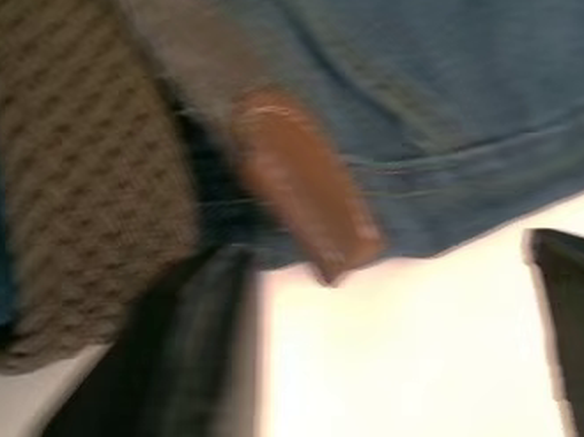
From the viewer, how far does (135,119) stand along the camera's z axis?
10.9 cm

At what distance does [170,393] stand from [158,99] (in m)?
0.060

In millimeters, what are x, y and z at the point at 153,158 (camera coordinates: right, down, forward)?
(-21, -9, 109)

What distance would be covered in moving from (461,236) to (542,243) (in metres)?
0.086

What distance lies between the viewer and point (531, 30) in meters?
0.207

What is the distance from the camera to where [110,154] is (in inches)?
4.19

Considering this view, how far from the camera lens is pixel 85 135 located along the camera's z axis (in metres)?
0.106

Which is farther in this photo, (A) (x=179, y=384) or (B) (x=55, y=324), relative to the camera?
(B) (x=55, y=324)

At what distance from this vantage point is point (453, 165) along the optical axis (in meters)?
0.186

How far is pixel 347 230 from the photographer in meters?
0.119

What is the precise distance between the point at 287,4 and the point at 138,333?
119 millimetres

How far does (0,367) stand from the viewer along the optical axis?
12.2cm

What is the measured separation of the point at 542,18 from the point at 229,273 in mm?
167

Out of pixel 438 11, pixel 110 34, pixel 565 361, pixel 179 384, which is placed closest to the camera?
pixel 179 384

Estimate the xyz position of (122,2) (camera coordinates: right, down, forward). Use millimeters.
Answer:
(-27, -35, 115)

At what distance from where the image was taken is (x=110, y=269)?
0.106m

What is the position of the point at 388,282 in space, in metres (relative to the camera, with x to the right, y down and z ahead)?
(0.025, 0.016, 0.177)

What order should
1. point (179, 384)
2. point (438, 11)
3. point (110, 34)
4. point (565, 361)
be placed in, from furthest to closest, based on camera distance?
point (438, 11) → point (110, 34) → point (565, 361) → point (179, 384)

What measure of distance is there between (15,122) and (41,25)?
0.017 metres

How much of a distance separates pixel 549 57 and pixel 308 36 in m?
0.084

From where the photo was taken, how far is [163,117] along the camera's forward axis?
11.1 centimetres

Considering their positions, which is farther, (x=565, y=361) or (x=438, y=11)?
(x=438, y=11)

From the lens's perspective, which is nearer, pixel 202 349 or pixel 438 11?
pixel 202 349
